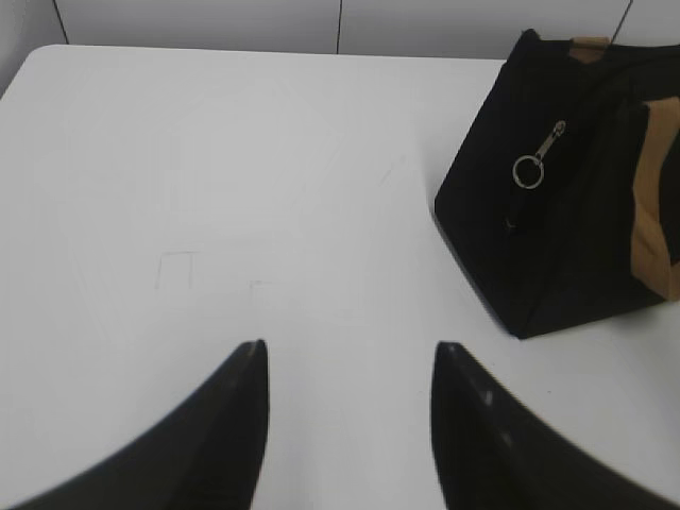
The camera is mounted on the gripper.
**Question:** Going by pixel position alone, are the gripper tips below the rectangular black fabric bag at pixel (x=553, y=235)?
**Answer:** Yes

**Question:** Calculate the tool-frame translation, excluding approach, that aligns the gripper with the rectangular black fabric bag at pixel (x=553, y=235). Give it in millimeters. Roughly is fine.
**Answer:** Right: 135 mm, down: 45 mm

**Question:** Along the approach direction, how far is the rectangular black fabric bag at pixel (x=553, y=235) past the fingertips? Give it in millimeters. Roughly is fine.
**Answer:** ~225 mm

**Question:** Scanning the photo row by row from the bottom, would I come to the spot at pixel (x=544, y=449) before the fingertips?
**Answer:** Yes

